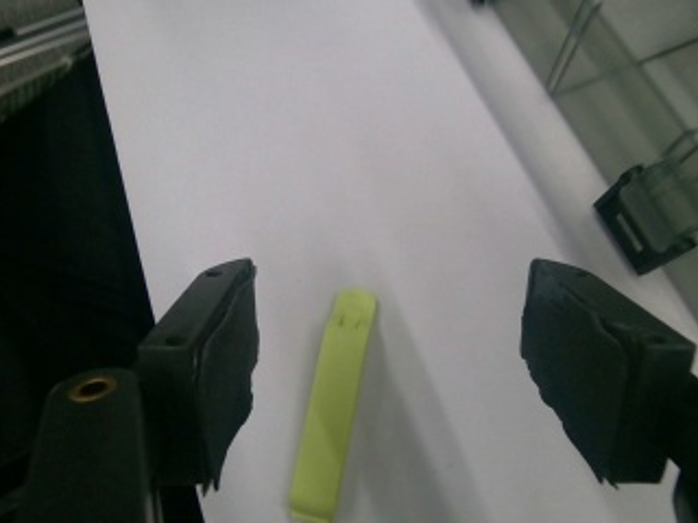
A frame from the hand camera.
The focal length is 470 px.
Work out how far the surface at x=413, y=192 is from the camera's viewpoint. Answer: approximately 16.4 cm
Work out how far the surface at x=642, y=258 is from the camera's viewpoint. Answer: approximately 13.9 cm
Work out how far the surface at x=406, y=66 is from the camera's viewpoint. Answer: approximately 18.1 cm
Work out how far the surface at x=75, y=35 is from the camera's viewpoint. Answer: approximately 105.3 cm
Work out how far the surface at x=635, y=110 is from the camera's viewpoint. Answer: approximately 13.0 cm
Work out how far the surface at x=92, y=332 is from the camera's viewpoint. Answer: approximately 23.9 cm
